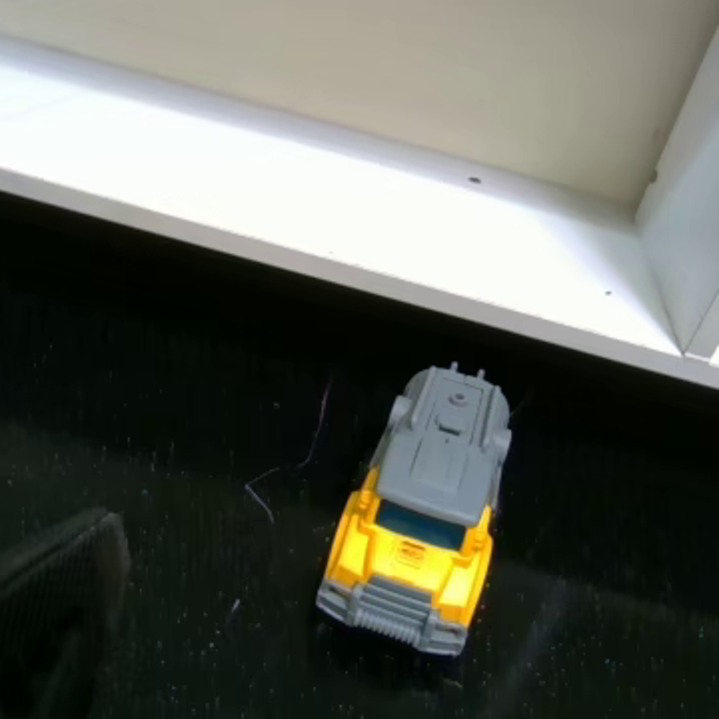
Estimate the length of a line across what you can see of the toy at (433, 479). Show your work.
Physical size ≈ 10.3 cm
Endpoints: (386, 633), (466, 375)
Size in pixels = √((466 - 386)² + (633 - 375)²) = 270 px
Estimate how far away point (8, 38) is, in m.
0.45
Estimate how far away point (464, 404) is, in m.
0.26
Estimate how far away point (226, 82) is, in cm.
45.1
